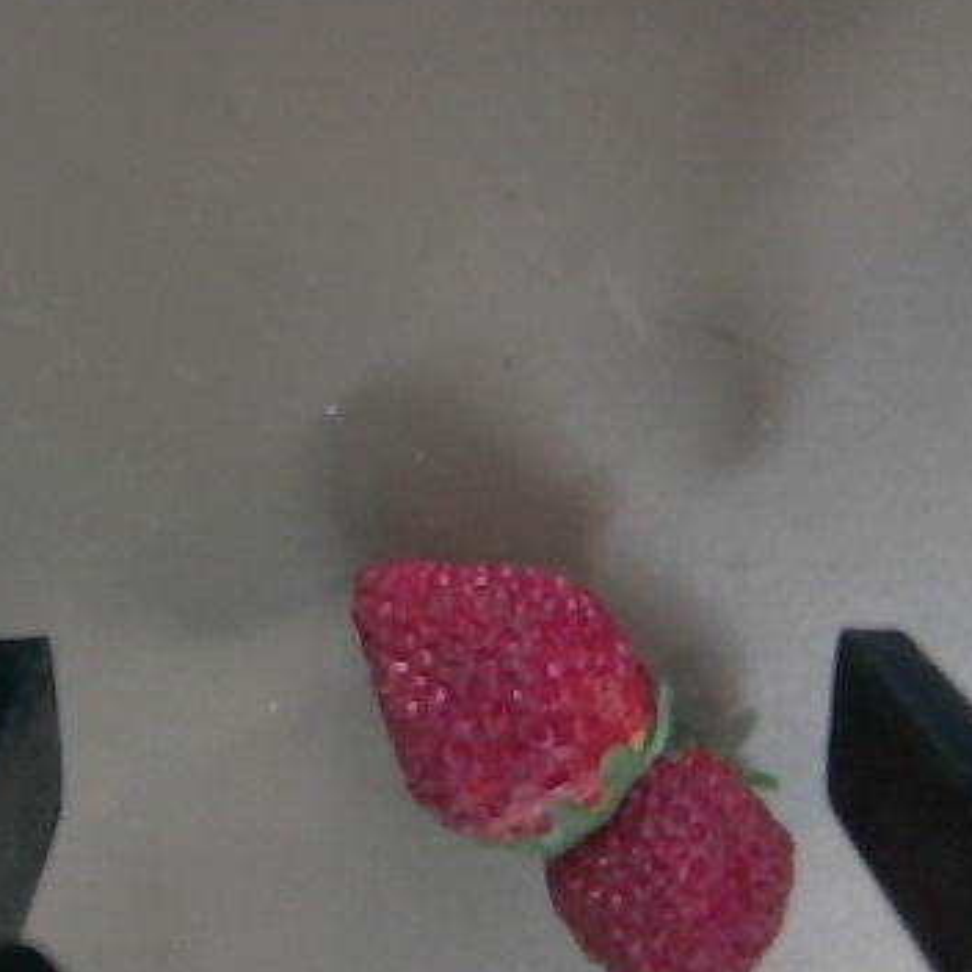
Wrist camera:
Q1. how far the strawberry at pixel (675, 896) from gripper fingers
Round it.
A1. 4 centimetres

